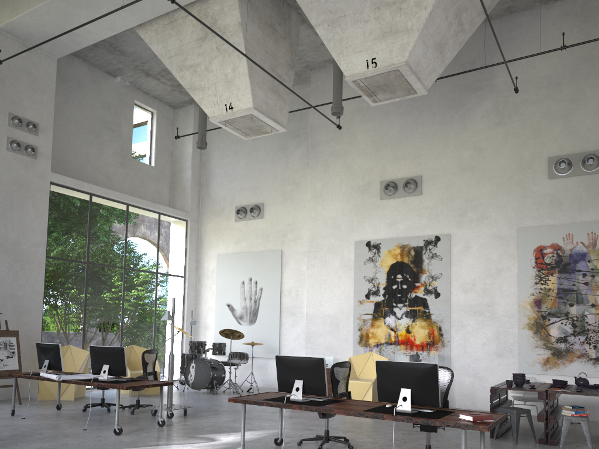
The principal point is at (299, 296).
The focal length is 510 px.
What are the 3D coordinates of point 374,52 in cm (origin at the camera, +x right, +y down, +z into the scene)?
(124, -404, 853)

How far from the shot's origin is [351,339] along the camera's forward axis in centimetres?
1260

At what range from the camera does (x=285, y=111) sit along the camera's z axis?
1078 cm

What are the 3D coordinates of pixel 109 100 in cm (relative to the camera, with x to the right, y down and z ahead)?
(-525, -542, 1422)

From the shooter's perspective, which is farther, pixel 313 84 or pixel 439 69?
pixel 313 84

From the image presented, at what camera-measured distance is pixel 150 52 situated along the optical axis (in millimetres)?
13055

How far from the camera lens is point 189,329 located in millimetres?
15631

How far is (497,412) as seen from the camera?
7.97 m

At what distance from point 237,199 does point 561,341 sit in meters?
9.56

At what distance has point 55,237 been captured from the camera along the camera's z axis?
27959 millimetres

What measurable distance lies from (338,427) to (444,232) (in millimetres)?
5371

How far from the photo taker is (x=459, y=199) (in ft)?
37.6

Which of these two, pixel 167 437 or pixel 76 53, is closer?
pixel 167 437

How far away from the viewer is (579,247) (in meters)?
10.2

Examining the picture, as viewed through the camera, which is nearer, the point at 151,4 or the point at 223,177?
the point at 151,4

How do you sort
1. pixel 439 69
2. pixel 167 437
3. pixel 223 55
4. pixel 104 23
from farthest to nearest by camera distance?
pixel 104 23 → pixel 223 55 → pixel 439 69 → pixel 167 437

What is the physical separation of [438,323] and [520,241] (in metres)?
2.44

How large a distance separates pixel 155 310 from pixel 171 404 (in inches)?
228

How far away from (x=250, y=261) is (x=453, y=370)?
21.6 ft

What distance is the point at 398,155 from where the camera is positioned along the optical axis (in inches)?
484

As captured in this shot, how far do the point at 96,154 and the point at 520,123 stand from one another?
10.6 m

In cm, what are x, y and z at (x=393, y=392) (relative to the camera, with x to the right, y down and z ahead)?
(104, 108, 572)

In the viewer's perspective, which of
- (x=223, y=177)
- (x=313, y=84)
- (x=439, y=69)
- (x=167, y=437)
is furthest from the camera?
(x=223, y=177)
